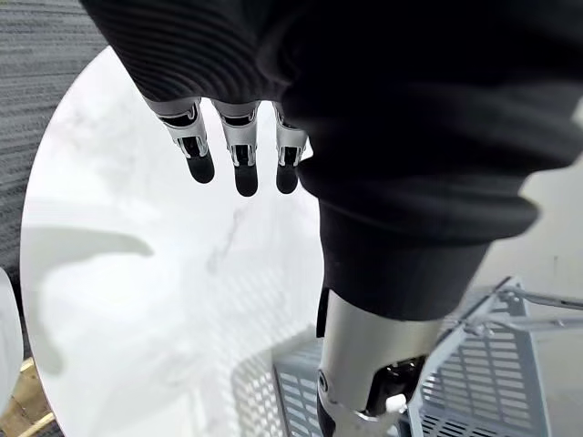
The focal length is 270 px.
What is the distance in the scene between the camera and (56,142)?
21.5 centimetres

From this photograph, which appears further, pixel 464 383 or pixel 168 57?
pixel 464 383

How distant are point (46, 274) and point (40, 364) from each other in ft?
0.205

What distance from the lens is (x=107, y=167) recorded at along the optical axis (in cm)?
23.8

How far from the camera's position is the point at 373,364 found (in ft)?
0.215

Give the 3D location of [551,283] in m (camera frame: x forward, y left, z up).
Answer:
(0.600, -0.551, -0.120)

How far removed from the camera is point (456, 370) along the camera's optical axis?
48.9cm

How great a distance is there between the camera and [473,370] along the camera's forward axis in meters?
0.469

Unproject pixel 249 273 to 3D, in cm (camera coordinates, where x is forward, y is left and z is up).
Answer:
(33.0, 6.0, -5.4)

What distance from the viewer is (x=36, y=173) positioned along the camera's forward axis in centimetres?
20.4

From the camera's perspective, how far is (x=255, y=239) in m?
0.342

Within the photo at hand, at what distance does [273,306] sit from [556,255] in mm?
614

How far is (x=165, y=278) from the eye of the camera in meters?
0.262

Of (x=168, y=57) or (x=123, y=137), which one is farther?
(x=123, y=137)

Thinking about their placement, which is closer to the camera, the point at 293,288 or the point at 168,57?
the point at 168,57

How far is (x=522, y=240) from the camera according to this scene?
1.993 ft

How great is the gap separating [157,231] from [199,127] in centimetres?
16.0

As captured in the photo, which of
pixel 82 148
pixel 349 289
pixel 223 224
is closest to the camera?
pixel 349 289

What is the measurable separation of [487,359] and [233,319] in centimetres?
42.4

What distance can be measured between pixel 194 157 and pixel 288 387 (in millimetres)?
296

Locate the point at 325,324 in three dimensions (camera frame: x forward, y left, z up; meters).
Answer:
(0.076, -0.007, -0.027)

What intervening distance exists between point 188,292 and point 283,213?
15.9 cm

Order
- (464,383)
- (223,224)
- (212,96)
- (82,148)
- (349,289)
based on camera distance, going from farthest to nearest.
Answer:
(464,383) → (223,224) → (82,148) → (212,96) → (349,289)
